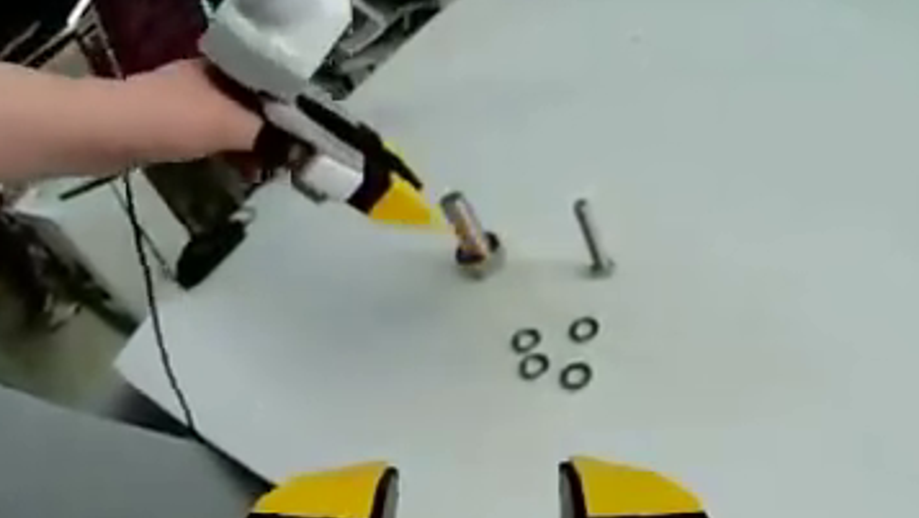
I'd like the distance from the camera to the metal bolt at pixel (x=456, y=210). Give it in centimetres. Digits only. 38
